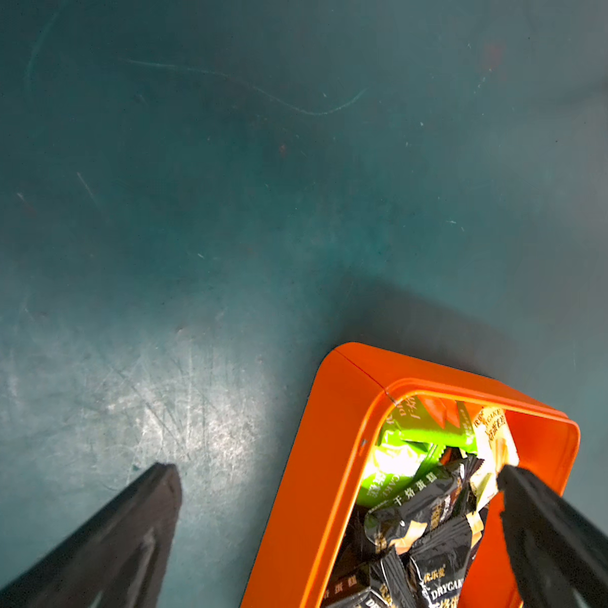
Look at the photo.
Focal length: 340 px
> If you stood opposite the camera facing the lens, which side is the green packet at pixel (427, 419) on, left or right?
left
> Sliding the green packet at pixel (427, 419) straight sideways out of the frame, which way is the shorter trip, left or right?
right
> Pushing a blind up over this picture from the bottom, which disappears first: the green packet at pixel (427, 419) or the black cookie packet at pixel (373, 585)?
the black cookie packet
